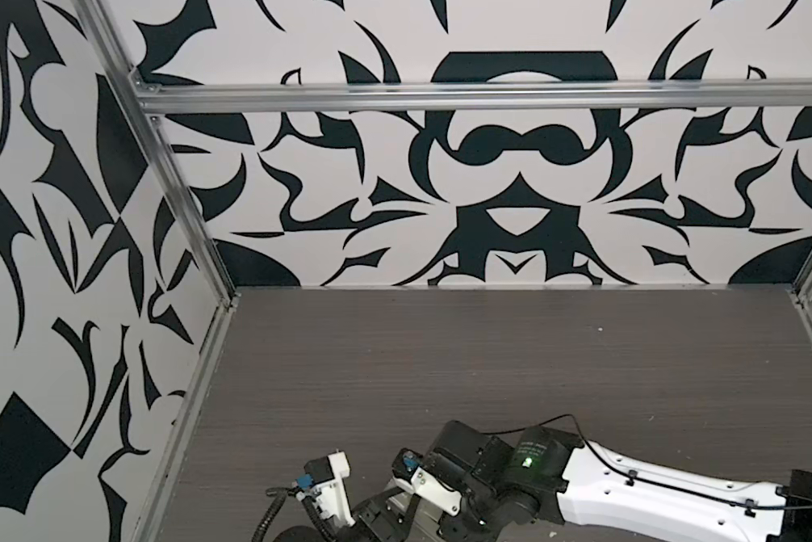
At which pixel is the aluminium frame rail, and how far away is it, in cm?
(335, 91), 95.1 cm
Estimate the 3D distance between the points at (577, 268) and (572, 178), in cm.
20.3
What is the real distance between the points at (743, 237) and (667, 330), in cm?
23.2
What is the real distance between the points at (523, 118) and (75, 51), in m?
0.643
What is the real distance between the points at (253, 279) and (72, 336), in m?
0.445
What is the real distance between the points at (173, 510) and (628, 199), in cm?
92.4
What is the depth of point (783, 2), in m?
0.858
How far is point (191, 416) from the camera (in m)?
1.084
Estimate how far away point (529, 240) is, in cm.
116.7
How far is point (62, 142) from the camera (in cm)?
81.7
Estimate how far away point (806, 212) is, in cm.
115.3
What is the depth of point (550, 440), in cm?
57.3
